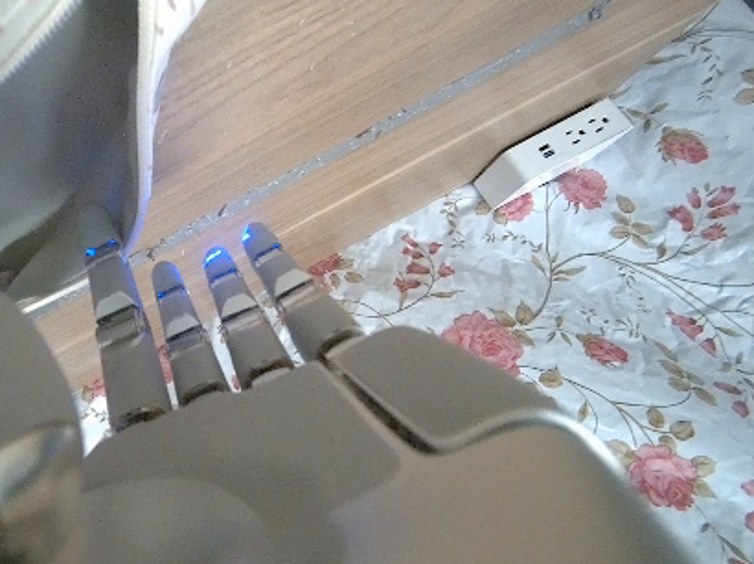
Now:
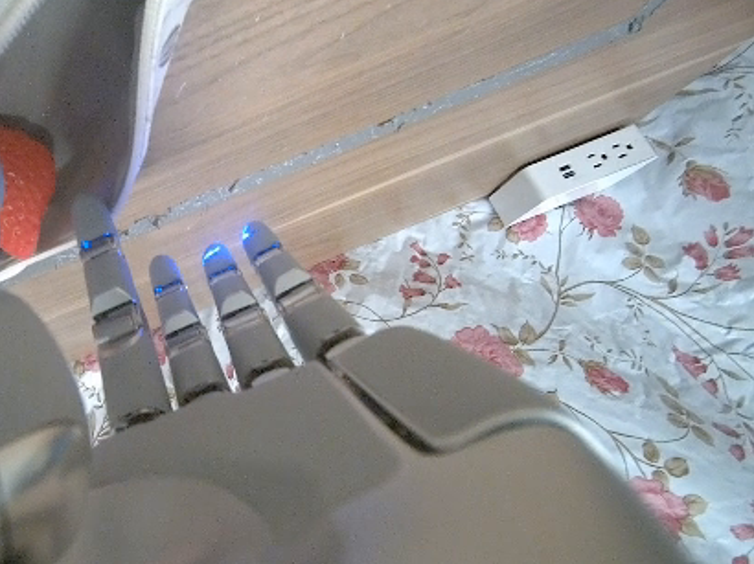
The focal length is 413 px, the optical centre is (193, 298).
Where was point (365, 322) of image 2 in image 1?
[363, 320]
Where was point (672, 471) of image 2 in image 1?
[678, 434]
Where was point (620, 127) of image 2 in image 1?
[594, 102]
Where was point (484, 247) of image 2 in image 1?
[474, 231]
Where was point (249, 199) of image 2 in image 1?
[239, 219]
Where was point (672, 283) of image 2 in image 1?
[660, 248]
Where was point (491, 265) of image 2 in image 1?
[482, 249]
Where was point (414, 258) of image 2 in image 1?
[406, 250]
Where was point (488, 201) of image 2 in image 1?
[473, 186]
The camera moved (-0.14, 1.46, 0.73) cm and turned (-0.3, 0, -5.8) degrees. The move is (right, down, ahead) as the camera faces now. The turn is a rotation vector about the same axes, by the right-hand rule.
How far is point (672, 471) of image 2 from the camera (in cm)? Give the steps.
In image 1: (678, 434)
Lens distortion: small, but non-square pixels can throw off triangulation
Depth: about 39.5 cm
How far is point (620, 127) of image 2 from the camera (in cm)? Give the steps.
In image 1: (594, 102)
Lens distortion: small, but non-square pixels can throw off triangulation
Depth: about 46.5 cm
